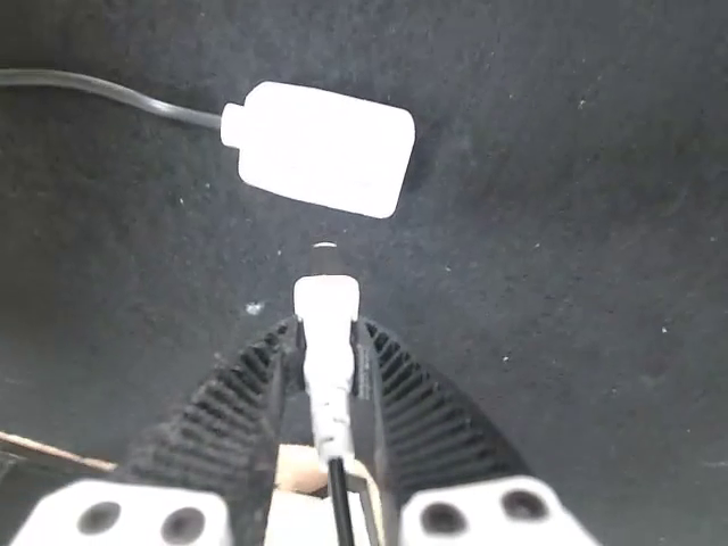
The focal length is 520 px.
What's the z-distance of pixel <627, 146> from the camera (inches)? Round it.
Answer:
6 inches
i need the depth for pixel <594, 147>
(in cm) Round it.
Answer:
16 centimetres
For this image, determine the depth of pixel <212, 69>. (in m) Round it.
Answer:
0.16 metres
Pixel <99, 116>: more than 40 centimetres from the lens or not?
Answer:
No
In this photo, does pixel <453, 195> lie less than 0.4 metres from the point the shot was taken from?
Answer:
Yes
